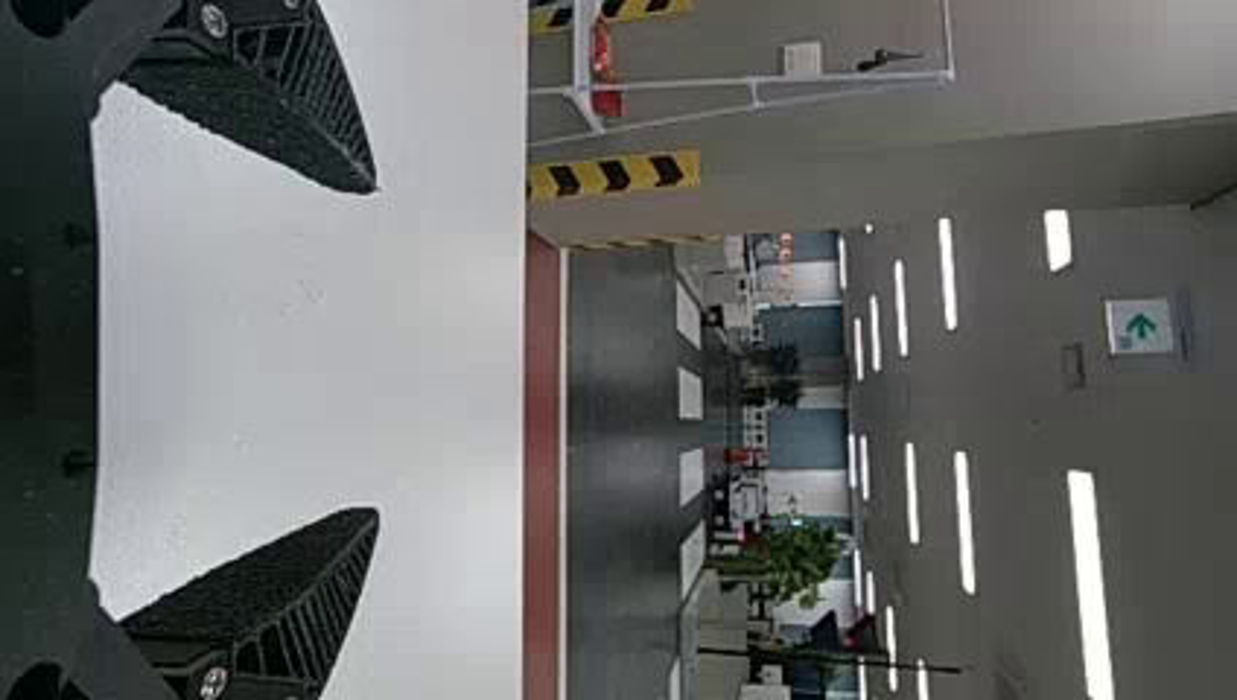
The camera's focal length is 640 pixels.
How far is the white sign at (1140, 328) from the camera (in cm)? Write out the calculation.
Real size ≈ 22.1 cm
Edge pixels: (1138, 302), (1143, 354)
Size in the image = √((1143 - 1138)² + (354 - 302)²) = 52 px
Distance from the camera = focal length · real size / size in the image = 640 · 22.1 / 52 = 272.0 cm
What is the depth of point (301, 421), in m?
0.332
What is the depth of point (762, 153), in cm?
217.1
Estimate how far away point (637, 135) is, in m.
2.282
